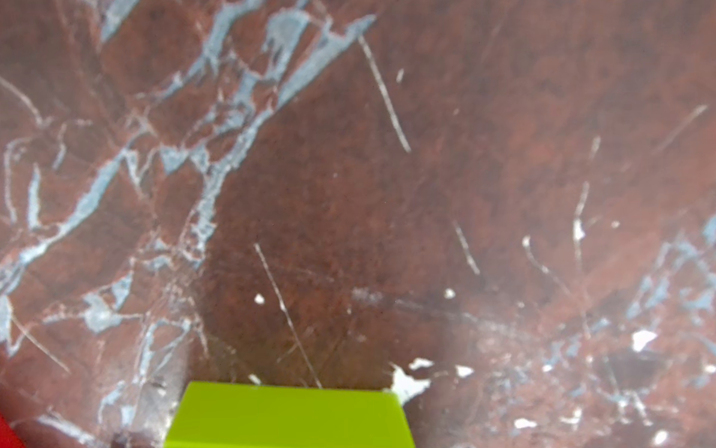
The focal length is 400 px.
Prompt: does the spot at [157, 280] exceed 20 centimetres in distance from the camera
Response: Nope.

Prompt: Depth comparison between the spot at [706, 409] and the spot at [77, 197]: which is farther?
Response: spot at [706, 409]

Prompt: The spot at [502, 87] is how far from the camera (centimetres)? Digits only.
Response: 8.3

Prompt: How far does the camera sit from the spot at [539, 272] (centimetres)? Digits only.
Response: 9.2

